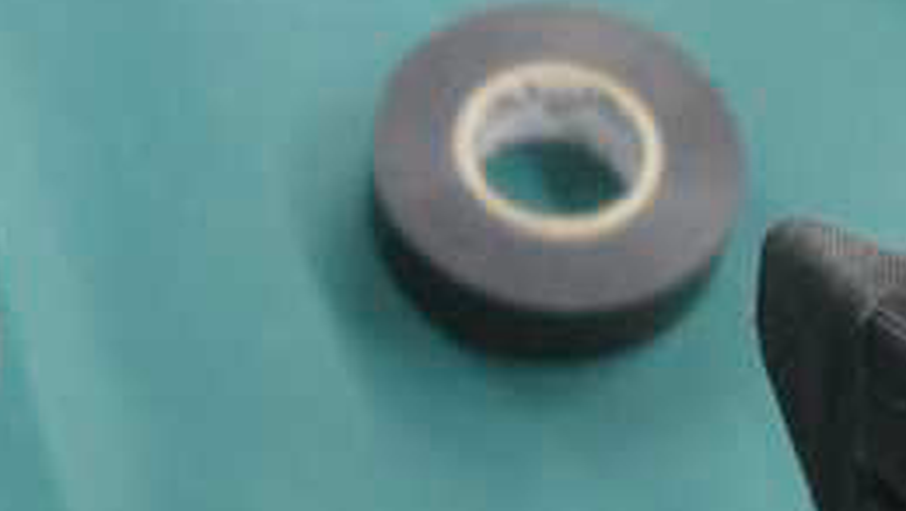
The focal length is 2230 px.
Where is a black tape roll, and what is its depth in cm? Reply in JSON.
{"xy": [533, 285], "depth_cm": 38.0}
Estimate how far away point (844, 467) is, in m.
0.14
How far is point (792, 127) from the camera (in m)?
0.42
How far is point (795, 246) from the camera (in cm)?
15.3
